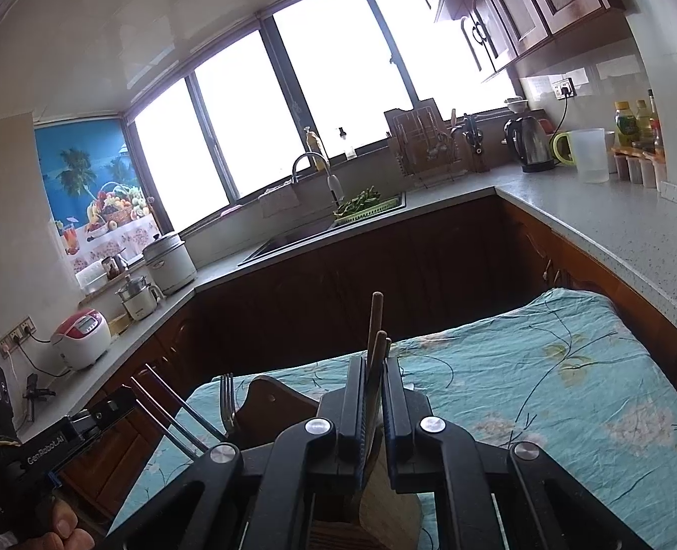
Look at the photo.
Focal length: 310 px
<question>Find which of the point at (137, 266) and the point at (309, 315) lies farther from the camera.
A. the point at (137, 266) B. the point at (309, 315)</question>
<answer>A</answer>
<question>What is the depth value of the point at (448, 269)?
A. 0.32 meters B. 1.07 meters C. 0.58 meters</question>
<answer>B</answer>
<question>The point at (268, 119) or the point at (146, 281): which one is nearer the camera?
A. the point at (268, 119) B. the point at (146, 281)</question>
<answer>B</answer>
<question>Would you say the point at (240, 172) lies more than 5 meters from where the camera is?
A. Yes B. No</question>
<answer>B</answer>
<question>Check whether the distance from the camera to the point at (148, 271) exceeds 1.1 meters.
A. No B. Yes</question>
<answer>B</answer>
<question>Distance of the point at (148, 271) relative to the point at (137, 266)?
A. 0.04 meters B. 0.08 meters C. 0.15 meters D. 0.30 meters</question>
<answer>B</answer>
